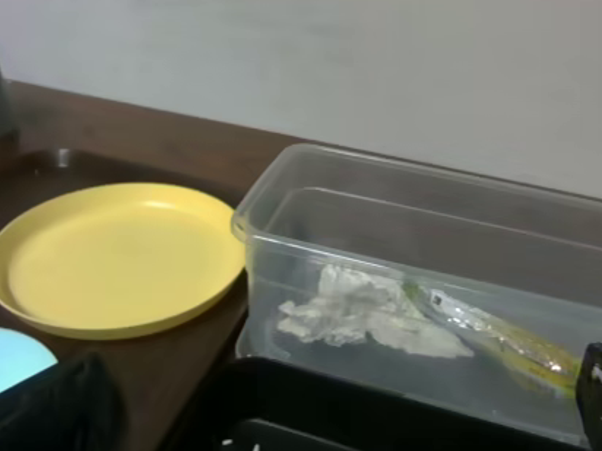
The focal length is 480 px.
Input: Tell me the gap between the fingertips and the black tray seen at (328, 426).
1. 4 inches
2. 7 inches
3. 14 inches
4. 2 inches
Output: 2. 7 inches
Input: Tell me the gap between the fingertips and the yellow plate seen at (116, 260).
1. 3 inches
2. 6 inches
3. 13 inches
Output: 3. 13 inches
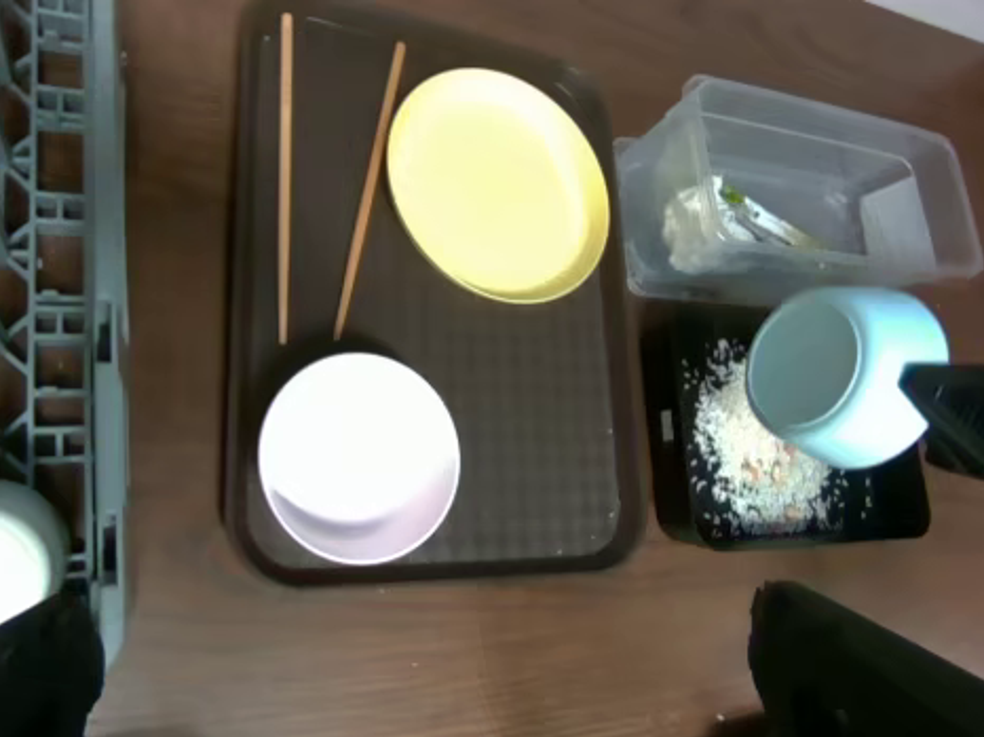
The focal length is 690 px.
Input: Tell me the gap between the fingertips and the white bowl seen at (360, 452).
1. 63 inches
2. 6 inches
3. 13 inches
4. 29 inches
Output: 3. 13 inches
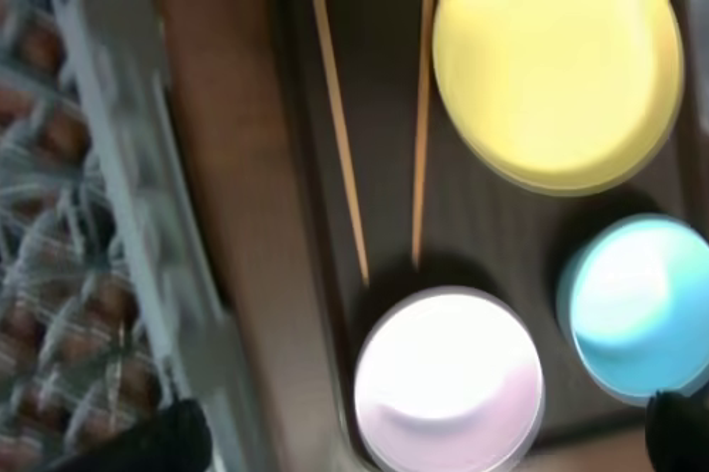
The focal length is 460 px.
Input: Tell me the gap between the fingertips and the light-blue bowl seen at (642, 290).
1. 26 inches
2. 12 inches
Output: 2. 12 inches
